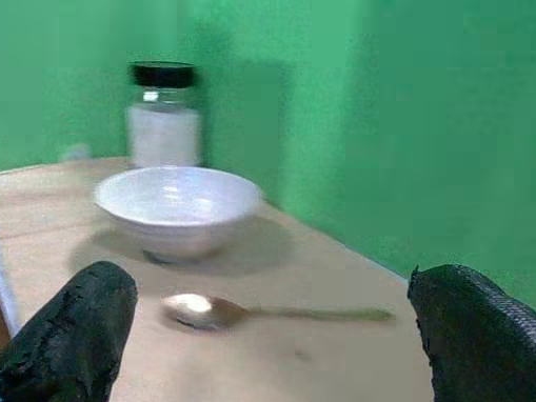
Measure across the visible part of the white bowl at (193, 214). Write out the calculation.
Real size ≈ 12.2 cm
Opposite edges: (110, 214), (253, 214)
Size in pixels = 253 - 110 = 143 px
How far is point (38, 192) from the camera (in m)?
0.551
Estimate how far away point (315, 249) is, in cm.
46.0
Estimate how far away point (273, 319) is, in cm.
34.1
